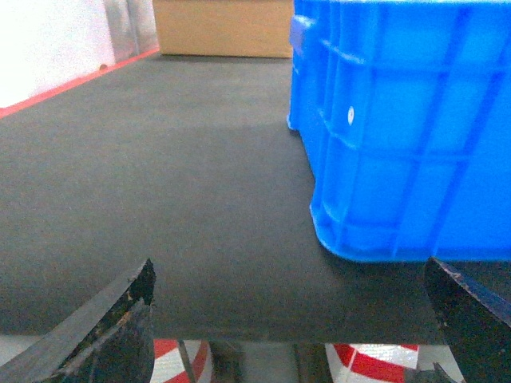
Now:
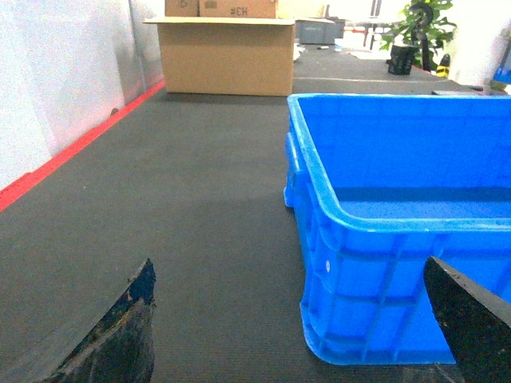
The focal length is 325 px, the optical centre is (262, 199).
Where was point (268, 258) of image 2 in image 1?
[270, 171]
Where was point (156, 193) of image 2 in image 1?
[142, 122]
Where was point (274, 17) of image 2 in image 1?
out of view
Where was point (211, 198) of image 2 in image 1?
[204, 125]
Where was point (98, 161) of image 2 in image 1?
[81, 99]
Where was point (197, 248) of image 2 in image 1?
[187, 163]
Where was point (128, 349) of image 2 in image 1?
on the gripper
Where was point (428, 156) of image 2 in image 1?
hidden
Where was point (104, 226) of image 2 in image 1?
[80, 146]
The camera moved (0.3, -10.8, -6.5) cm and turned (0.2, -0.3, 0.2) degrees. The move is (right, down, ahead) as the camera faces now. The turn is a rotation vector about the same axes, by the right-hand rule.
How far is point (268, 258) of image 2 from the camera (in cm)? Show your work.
In image 1: (270, 171)
Lens distortion: small
Corrected for the turn = (270, 171) rotated by (-0.2, 0.3, -0.2) degrees = (272, 172)
Parallax in y = 172 − 258 = -86 px
Pixels from centre = 172 − 199 = -27 px
Depth = (focal length × move down − pixels from centre × move ahead) / parallax = (325 × (-10.8) − (-27) × (-6.5)) / (-86) = (-3510 − 175.5) / (-86) = -3685.5 / (-86) = 42.9 cm
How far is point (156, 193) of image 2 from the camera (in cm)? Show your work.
In image 1: (142, 122)
Lens distortion: small
Corrected for the turn = (142, 122) rotated by (-0.2, 0.3, -0.2) degrees = (144, 124)
Parallax in y = 124 − 193 = -69 px
Pixels from centre = 124 − 199 = -75 px
Depth = (focal length × move down − pixels from centre × move ahead) / parallax = (325 × (-10.8) − (-75) × (-6.5)) / (-69) = (-3510 − 487.5) / (-69) = -3997.5 / (-69) = 57.9 cm
